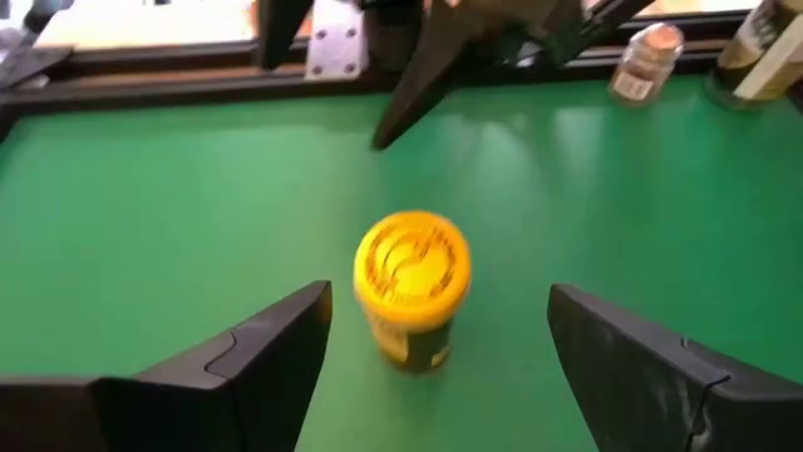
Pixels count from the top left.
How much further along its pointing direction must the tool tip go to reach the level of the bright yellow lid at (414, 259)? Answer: around 2.0 in
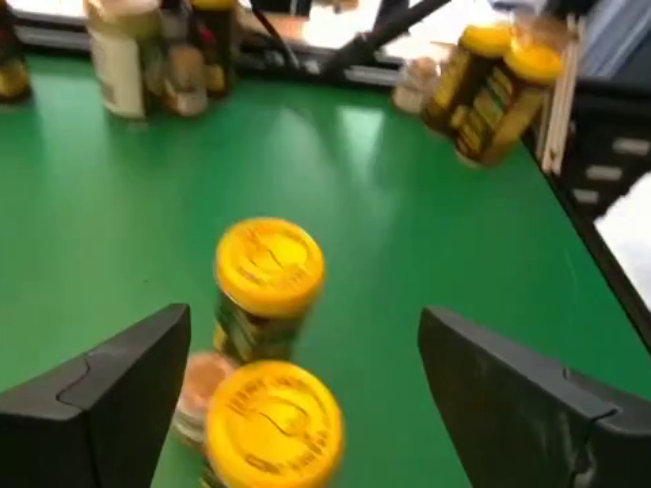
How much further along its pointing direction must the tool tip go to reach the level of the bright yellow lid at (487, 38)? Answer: around 13.3 in
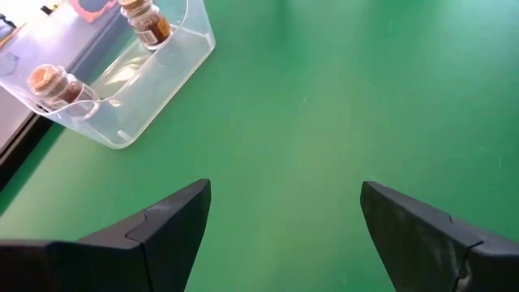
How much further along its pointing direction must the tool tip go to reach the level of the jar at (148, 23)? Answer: around 9.5 in
